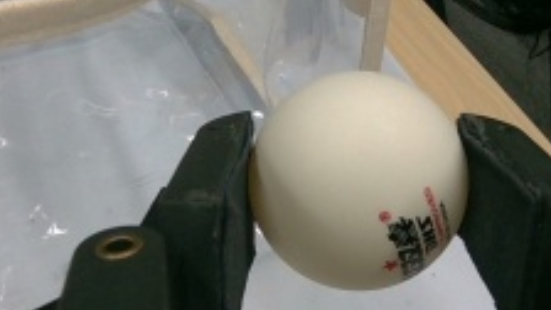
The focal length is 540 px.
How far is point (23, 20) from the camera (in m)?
0.115
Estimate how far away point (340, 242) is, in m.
0.082
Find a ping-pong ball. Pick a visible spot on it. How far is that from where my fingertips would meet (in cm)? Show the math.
Where the fingertips would meet: at (353, 155), depth ≈ 11.2 cm
Ping-pong ball: at (357, 175), depth ≈ 8.2 cm
Ahead = object depth − fingertip depth = 8.2 − 11.2 = -3.0 cm
Right of the fingertips ≈ -0.2 cm
Down from the fingertips ≈ 0.1 cm
Total distance = √(ahead² + right² + down²) = √((-3.0)² + (-0.2)² + 0.1²) = 3.0 cm
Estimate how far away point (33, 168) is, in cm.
32.2
